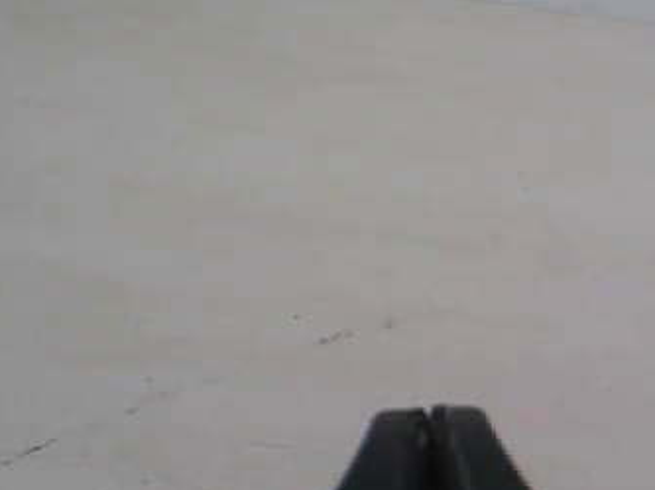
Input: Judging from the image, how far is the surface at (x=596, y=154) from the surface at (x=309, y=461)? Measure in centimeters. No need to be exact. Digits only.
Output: 26
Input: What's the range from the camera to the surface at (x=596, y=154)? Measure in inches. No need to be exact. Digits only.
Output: 20
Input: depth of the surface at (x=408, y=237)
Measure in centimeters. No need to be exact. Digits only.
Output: 44
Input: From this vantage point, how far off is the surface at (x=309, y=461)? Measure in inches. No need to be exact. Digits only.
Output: 13
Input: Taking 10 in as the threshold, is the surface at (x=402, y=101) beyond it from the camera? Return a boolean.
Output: true
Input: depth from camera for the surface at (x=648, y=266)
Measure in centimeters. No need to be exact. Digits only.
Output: 44
